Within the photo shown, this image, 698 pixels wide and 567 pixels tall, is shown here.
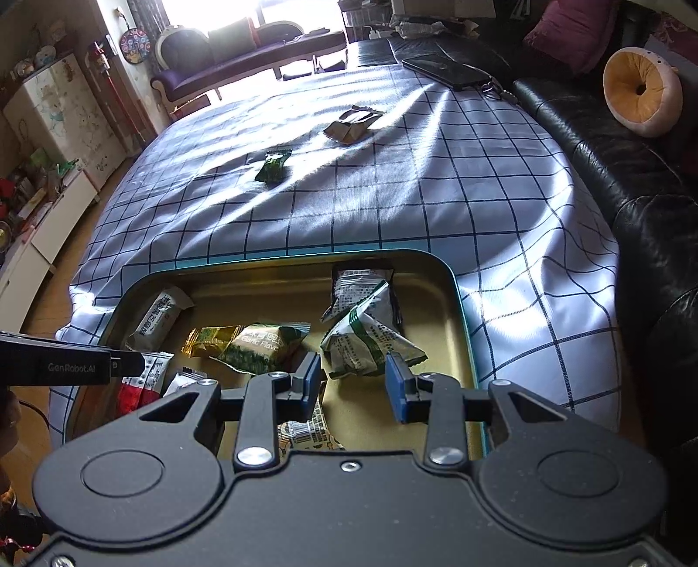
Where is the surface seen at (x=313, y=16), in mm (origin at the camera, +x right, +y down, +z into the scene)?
(-375, -2454, 2243)

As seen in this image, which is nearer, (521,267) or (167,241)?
(521,267)

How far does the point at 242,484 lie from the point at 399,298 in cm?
21.9

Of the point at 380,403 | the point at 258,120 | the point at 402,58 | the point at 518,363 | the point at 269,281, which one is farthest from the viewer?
the point at 402,58

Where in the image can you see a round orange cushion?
(641,94)

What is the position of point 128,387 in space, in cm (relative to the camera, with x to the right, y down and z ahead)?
(-18.8, 8.7, 21.6)

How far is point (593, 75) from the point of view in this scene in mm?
1007

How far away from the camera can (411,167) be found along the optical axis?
12.55 inches

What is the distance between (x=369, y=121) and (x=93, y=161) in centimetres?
277.9

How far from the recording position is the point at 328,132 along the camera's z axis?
37.9cm

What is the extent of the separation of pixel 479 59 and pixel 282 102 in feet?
3.959

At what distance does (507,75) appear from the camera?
1.075 m

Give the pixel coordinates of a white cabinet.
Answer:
(66,131)

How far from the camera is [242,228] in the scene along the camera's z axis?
30.2 cm

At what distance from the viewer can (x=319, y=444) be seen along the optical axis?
6.70 inches

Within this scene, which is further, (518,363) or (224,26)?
(224,26)

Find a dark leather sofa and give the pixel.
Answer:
(633,183)

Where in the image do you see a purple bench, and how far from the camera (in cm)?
(244, 57), 208.6 cm

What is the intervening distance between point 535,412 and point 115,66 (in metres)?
3.069

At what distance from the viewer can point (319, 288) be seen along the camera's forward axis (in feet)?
0.907

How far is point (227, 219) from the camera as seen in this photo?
0.315 meters
